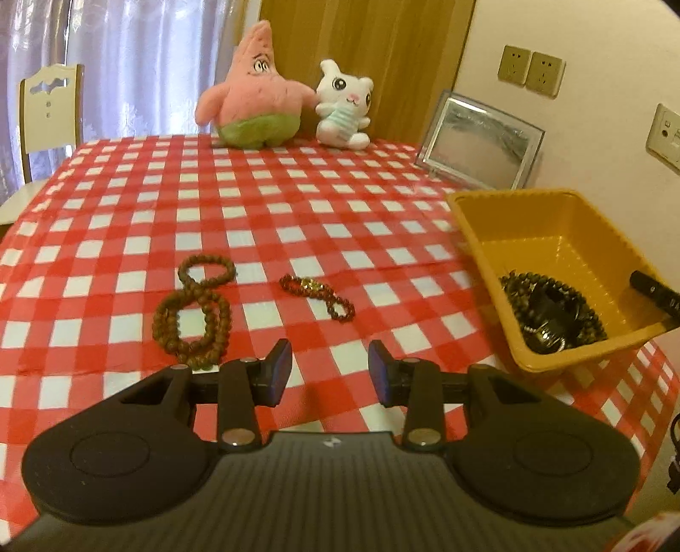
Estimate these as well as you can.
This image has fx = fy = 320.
the surface at 463,426 distance from lens: 0.187 meters
the surface at 211,222 range from camera: 0.332 meters
more distant of the surface at 169,64 / the surface at 461,185: the surface at 169,64
straight-line distance the surface at 485,505 to the surface at 461,185: 0.610 meters
